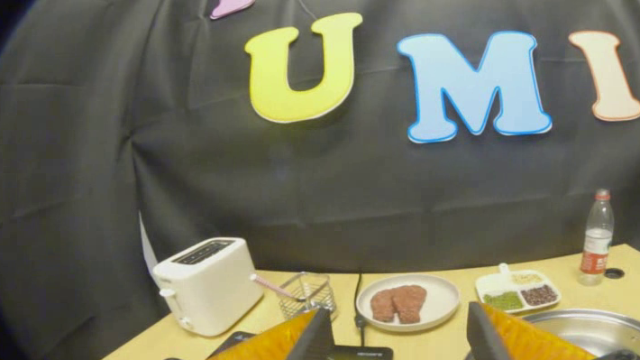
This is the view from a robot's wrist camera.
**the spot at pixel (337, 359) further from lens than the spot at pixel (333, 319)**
No

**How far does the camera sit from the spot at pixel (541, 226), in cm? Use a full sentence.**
The image puts the spot at pixel (541, 226) at a depth of 58.3cm.

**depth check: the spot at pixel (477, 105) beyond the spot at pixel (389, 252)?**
No

